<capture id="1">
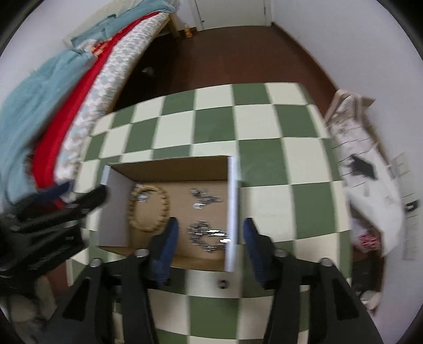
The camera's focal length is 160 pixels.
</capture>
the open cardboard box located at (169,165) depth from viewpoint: 19.0 cm
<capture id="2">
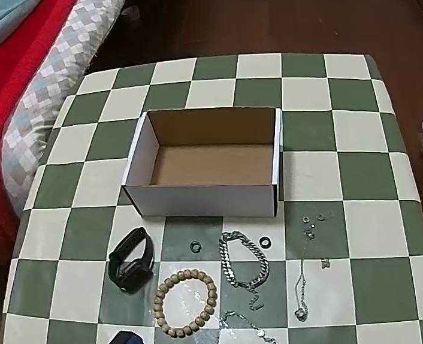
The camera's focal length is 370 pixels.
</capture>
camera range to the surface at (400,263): 36.5 cm
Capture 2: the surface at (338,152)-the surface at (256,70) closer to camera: the surface at (338,152)
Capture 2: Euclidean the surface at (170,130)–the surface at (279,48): 94.8 cm
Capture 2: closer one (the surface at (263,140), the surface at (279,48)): the surface at (263,140)
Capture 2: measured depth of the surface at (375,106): 50.7 cm
